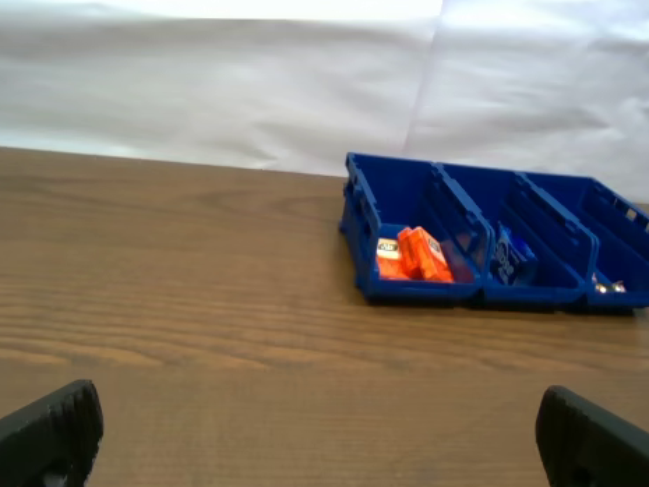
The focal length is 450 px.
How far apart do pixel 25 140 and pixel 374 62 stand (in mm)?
448

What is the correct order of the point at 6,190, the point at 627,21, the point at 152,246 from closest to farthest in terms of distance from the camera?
the point at 152,246 → the point at 6,190 → the point at 627,21

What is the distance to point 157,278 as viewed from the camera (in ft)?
1.27

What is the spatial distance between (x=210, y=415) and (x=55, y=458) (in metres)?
0.21

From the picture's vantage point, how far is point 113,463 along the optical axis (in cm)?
24.3

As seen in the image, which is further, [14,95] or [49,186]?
[14,95]

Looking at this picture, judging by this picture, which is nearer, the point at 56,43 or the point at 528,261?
the point at 528,261

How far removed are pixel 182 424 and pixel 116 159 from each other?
41.3cm

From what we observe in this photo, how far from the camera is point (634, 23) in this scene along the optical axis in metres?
0.56

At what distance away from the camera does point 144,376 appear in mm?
297

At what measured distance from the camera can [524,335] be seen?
1.290 ft

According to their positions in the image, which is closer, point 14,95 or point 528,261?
point 528,261

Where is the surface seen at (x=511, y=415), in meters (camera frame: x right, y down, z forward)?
(0.130, 0.120, 0.318)

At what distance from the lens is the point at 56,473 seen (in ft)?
0.28

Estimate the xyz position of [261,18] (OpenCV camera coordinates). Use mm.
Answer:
(-71, -254, 508)

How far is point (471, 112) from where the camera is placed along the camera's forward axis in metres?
0.59

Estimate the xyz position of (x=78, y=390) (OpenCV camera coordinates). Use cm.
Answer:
(-5.1, 3.0, 9.1)

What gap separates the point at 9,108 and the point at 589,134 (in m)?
0.76

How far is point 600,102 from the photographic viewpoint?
610 mm

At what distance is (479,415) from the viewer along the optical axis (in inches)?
12.33

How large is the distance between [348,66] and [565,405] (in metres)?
0.52

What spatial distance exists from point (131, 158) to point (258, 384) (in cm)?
40.2

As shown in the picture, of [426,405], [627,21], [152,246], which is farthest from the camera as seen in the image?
[627,21]
